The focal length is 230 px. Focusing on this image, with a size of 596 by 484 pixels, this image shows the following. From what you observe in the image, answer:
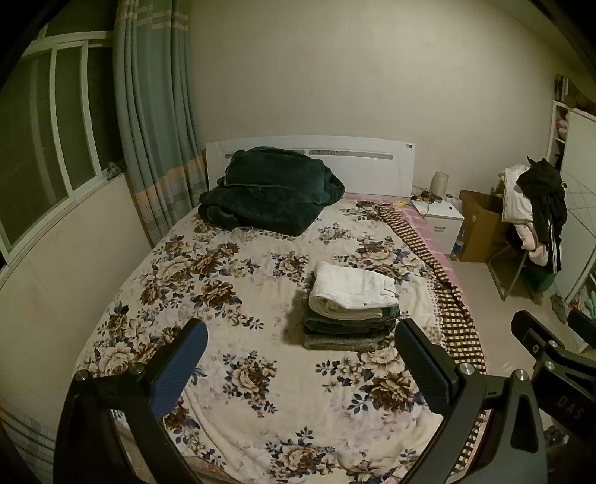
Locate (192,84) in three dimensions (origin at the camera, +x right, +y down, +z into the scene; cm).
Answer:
(-95.9, -150.4, 146.0)

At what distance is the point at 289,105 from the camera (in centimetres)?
158.1

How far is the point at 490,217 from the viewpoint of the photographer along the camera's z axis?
4.780ft

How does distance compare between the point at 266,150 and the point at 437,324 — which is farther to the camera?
the point at 266,150

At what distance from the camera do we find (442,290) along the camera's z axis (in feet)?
2.995

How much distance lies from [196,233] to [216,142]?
38.50 inches

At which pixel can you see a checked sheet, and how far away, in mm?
[451,298], 867 mm

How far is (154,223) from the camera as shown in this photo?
139.0 cm

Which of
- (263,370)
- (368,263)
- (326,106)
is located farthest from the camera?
(326,106)

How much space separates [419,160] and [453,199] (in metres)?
0.503

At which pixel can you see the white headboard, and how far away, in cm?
(358, 164), 173.1 cm

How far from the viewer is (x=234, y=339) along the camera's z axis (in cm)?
78.5

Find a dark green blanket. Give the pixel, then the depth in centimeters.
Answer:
[268, 190], 141.1 centimeters

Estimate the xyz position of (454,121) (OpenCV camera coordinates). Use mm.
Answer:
(1340, -1138, 1401)

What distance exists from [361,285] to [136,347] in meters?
0.916

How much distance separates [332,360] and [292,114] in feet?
5.796

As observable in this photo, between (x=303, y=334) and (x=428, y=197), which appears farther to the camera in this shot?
(x=428, y=197)

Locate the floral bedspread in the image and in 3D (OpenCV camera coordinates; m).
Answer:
(231, 298), at (-0.295, 0.196, 0.946)

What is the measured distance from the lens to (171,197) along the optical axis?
1.544 metres

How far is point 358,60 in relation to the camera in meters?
1.275

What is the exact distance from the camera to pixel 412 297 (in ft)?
2.989
